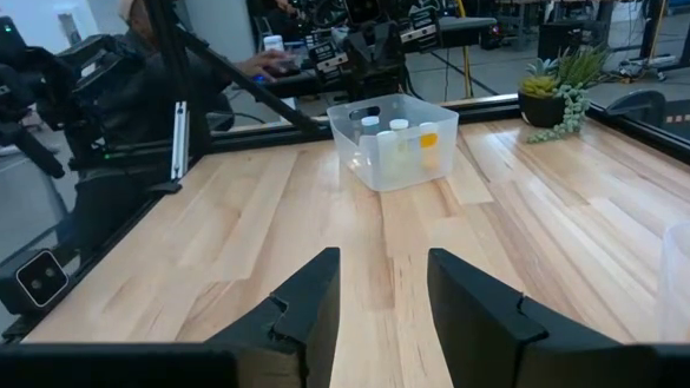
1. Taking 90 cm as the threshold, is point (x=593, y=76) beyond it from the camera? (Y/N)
N
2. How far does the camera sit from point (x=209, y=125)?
Somewhere near 76.3 cm.
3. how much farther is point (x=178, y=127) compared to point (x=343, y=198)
The gap is 18.9 cm.
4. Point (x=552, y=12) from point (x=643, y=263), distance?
About 537.8 cm, straight-line.
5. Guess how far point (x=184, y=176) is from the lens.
I'd say 66.9 cm.
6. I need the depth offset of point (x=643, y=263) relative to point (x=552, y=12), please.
Around -429.6 cm, I think.
